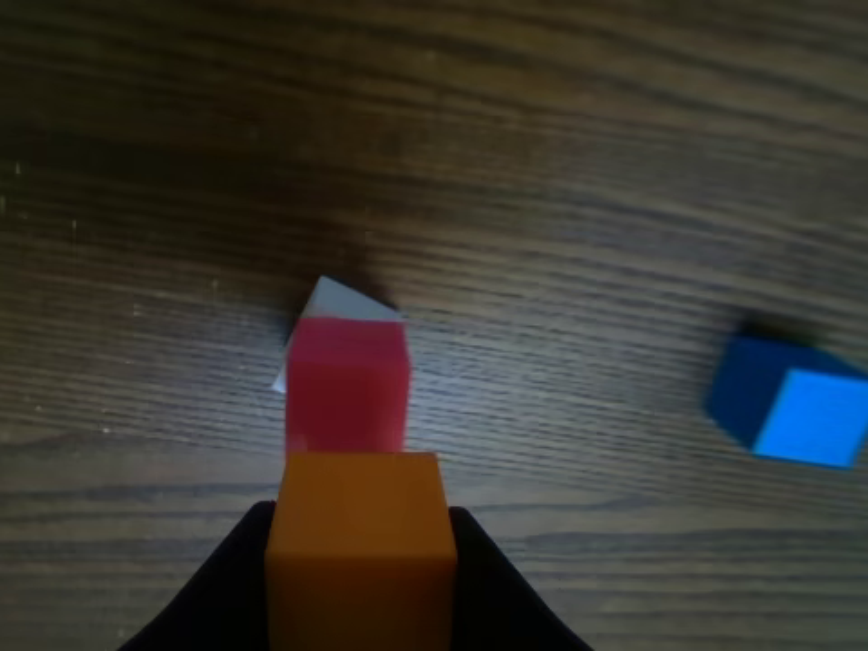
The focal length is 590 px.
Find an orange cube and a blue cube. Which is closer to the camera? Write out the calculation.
Orange cube: at (362, 552), depth ≈ 7.7 cm
Blue cube: at (796, 404), depth ≈ 14.9 cm
Depths: 7.7 < 14.9
Closer: orange cube
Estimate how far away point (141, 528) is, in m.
0.197
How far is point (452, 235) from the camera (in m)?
0.163
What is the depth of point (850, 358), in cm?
17.2
